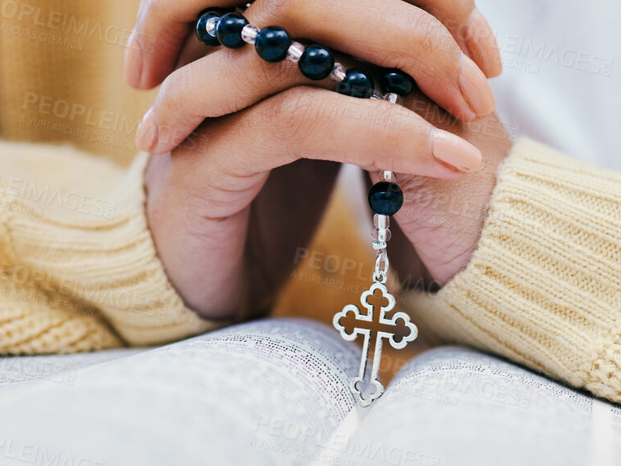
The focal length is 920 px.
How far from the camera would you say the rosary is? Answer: 9.0 inches
